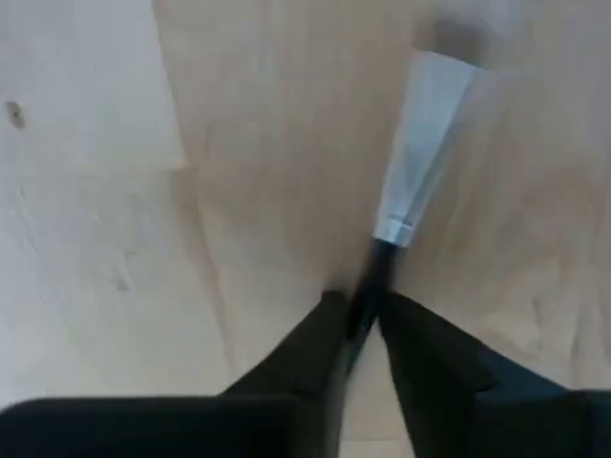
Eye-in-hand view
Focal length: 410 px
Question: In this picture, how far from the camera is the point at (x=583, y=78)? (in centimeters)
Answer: 7.0 cm

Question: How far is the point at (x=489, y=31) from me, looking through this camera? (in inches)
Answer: 2.7 in

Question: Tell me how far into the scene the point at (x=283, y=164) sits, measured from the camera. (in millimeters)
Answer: 78 mm

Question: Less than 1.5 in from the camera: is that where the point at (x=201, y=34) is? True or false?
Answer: false

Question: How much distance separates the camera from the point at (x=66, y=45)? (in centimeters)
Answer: 7.3 cm

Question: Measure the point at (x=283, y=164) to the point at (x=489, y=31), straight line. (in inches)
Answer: 1.7 in

